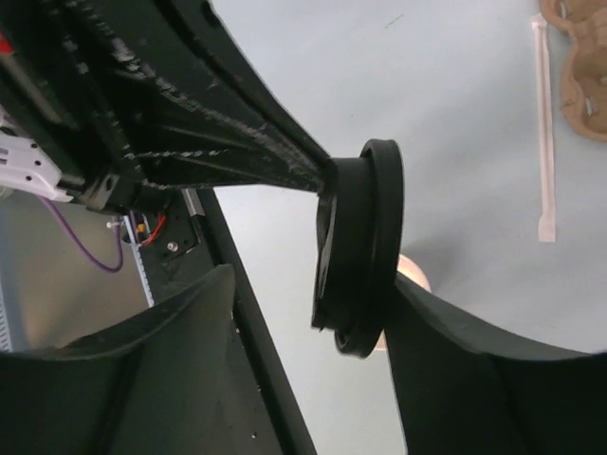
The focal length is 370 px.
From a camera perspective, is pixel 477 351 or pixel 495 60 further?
pixel 495 60

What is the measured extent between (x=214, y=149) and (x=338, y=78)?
36.1 cm

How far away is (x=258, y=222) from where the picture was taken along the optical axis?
49.1cm

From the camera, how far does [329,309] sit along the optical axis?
13.4 centimetres

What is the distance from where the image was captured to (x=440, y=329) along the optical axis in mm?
83

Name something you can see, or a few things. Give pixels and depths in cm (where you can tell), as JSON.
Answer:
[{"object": "cup", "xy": [413, 273]}, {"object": "lid", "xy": [365, 237], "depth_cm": 12.5}]

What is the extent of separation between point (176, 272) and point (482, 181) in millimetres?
412

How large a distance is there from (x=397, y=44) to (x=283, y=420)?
1.555 feet

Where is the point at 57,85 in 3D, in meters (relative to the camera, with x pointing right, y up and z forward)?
(-0.073, 0.042, 0.107)

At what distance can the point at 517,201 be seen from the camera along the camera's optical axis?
37.0cm

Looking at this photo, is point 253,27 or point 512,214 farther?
point 253,27

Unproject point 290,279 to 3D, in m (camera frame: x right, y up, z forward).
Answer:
(-0.021, -0.061, 0.463)

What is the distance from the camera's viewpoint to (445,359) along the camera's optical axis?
0.077 meters

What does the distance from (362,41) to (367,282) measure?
42.3 centimetres

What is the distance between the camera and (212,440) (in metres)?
0.473

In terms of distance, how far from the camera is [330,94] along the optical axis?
1.539 ft

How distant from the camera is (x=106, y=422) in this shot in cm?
6.1

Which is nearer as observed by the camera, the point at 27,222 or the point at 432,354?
the point at 432,354
